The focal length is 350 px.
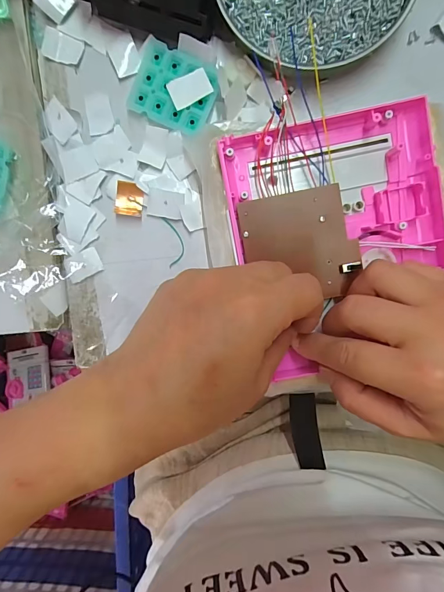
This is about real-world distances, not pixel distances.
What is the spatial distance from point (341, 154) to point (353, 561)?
23.9 cm

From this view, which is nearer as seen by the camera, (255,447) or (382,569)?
(382,569)

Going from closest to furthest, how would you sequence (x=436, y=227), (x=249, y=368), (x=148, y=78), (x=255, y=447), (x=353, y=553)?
(x=249, y=368)
(x=353, y=553)
(x=436, y=227)
(x=148, y=78)
(x=255, y=447)

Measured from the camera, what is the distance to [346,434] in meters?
0.32

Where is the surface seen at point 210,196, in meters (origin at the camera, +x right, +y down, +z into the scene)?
(-0.008, -0.068, 0.238)

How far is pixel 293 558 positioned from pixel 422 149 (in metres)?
0.25

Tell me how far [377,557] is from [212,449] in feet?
0.64

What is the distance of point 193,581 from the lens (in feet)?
0.63

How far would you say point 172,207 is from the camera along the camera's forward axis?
0.27 metres

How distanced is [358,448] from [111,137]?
32.9cm

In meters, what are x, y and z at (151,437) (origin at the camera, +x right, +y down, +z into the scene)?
(-0.032, 0.063, 0.157)

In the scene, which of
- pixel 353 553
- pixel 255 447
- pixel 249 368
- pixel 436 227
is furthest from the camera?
pixel 255 447

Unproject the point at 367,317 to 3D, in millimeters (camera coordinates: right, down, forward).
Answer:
(79, 12, 190)

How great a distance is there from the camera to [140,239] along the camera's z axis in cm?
27.7

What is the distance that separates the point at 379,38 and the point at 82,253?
0.26 m

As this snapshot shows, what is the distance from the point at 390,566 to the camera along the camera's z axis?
17.0 centimetres

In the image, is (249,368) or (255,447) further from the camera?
(255,447)

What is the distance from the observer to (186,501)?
0.33m

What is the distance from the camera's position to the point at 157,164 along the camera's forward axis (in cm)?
26.6

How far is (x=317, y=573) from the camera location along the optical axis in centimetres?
17.3

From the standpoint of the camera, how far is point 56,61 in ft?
0.87

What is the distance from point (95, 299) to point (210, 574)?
201mm

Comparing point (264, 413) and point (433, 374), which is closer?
point (433, 374)
